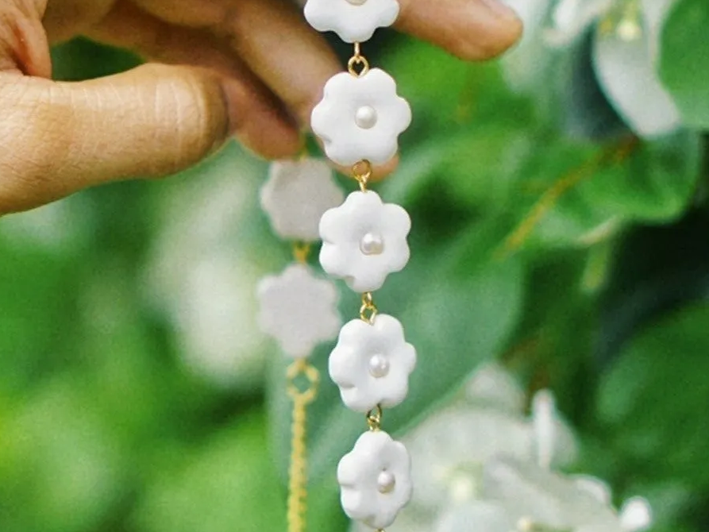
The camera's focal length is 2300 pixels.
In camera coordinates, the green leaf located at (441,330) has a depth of 46.5 centimeters.
